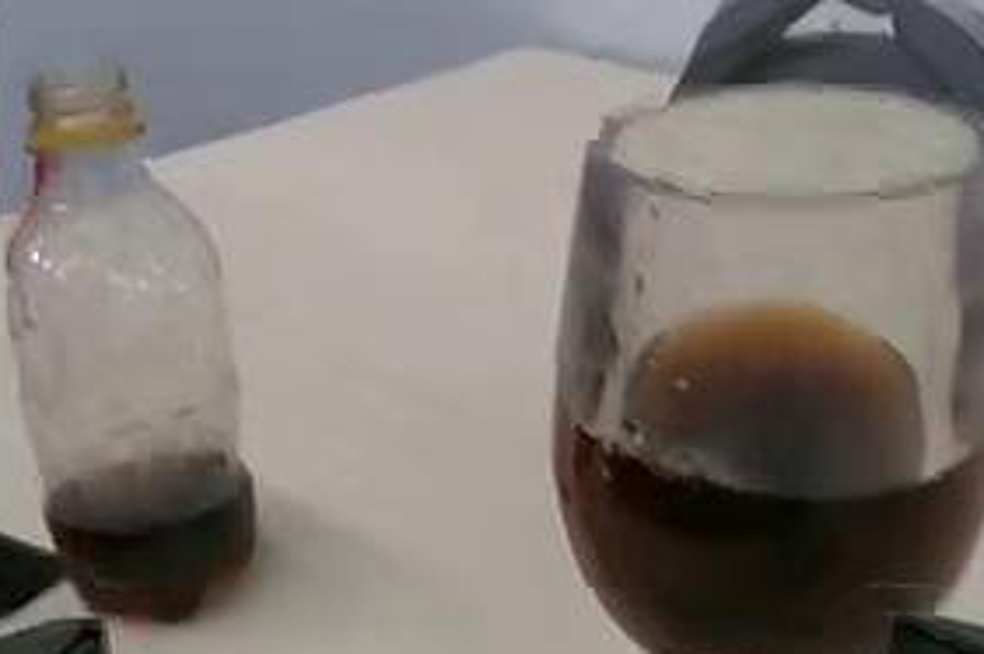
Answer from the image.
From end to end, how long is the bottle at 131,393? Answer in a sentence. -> Measured along its longest side, the bottle at 131,393 is about 14.0 centimetres.
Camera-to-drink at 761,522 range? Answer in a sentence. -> Measured from the camera, the drink at 761,522 is 18.5 centimetres away.
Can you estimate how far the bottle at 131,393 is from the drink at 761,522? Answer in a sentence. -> The segment joining the drink at 761,522 and the bottle at 131,393 has a length of 20.4 centimetres.
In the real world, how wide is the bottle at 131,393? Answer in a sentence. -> The physical width of the bottle at 131,393 comes out to 5.5 centimetres.
